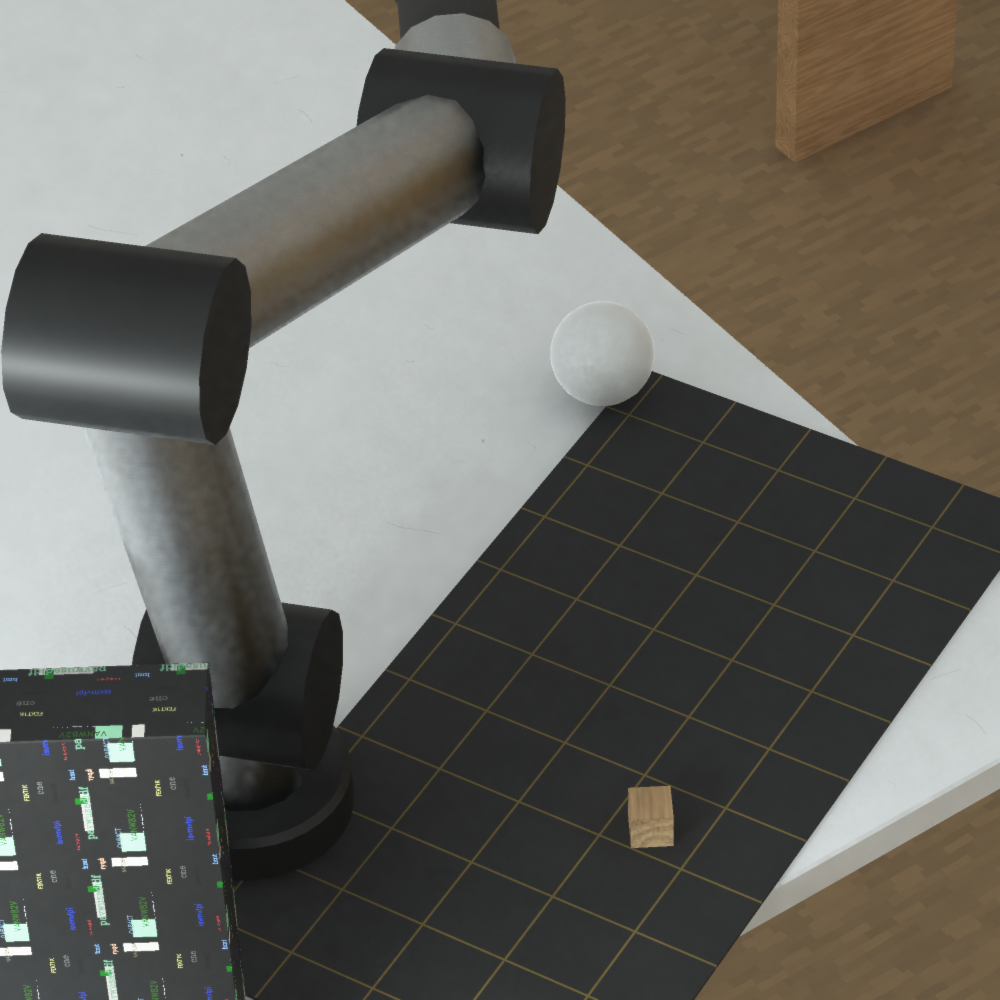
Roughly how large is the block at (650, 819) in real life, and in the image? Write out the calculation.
Physical size ≈ 3.4 cm
Edges: (649, 787), (652, 846)
Apparent size = √((652 − 649)² + (846 − 787)²) = 59 px
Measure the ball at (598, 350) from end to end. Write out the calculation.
Physical size ≈ 6.6 cm
Edges: (565, 317), (639, 390)
Apparent size = √((639 − 565)² + (390 − 317)²) = 104 px
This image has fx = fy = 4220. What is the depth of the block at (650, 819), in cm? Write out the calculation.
Distance from the camera = focal length × physical size ÷ apparent size = 4220 × 3.4 ÷ 59 = 243.2 cm
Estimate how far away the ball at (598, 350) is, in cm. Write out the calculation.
Distance from the camera = focal length × physical size ÷ apparent size = 4220 × 6.6 ÷ 104 = 267.8 cm
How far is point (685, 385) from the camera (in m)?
2.723
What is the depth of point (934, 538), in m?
2.614
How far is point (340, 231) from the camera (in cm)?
218.4
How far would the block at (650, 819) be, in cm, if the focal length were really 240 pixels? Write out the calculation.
Distance from the camera = focal length × physical size ÷ apparent size = 240 × 3.4 ÷ 59 = 13.8 cm
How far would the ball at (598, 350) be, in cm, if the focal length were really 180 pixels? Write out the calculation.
Distance from the camera = focal length × physical size ÷ apparent size = 180 × 6.6 ÷ 104 = 11.4 cm
